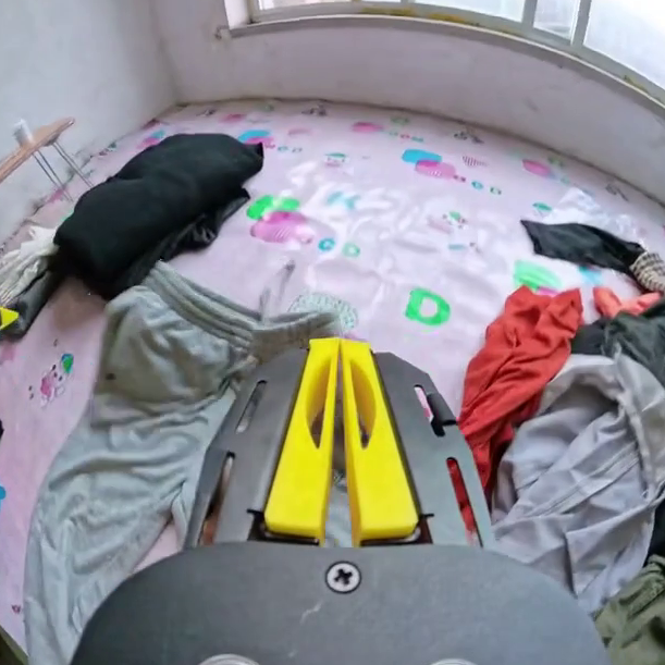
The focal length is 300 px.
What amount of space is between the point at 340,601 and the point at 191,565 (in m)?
0.027

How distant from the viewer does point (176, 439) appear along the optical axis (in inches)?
16.00

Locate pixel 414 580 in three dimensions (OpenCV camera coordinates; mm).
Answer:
(14, 43, 41)

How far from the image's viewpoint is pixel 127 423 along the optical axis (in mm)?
415

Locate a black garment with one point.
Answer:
(150,201)

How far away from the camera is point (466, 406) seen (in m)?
0.411

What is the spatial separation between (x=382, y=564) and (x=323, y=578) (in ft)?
0.035

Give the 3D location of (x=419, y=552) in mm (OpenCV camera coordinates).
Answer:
(16, 40, 46)

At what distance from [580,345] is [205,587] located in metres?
0.525

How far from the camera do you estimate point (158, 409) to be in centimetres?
41.6

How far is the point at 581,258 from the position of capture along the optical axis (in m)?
0.542

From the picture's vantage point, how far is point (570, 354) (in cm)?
37.2

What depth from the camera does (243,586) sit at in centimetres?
4.0

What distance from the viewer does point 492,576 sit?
4.0 centimetres

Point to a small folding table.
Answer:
(24, 151)
